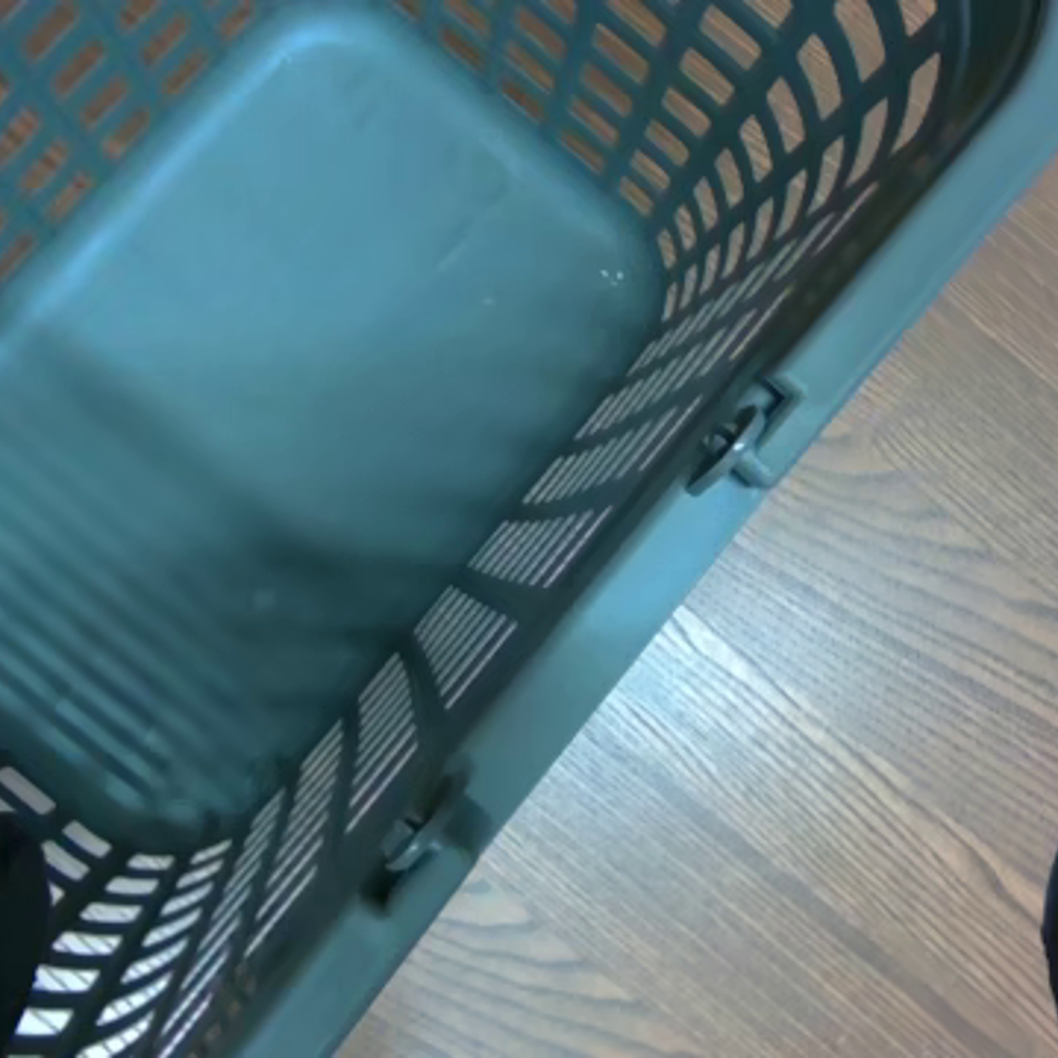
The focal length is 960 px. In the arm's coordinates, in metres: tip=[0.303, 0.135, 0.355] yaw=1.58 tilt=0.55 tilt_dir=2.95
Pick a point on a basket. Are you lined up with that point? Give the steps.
Basket: at (263, 442)
Going straight down, the gripper lands at: (470, 747)
Offset right in the image ≈ -0.082 m
Offset up in the image ≈ 0.103 m
Image right, in the arm's axes = (cos(yaw), sin(yaw)) = (cos(1.58), sin(1.58)) = (-0.009, 1.000)
Image up, in the arm's axes = (-sin(yaw), cos(yaw)) = (-1.000, -0.009)
Move = offset right × image right + offset up × image up = -0.082 × (-0.009, 1.000) + 0.103 × (-1.000, -0.009) = (-0.102, -0.083) m
Goal = tip + move = (0.303, 0.135) + (-0.102, -0.083) = (0.201, 0.052) m
Distance to move = √((-0.102)² + (-0.083)²) = 0.132 m
Lined up (within 0.02 m)? 0.132 ≥ 0.02, so no
